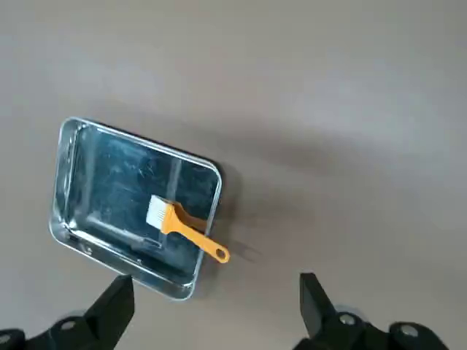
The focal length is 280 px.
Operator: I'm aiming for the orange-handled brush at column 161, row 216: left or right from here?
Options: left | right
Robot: left
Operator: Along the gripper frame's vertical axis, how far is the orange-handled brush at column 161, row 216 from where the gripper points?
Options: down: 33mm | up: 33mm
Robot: down: 33mm
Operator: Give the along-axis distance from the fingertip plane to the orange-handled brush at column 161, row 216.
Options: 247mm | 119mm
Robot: 247mm
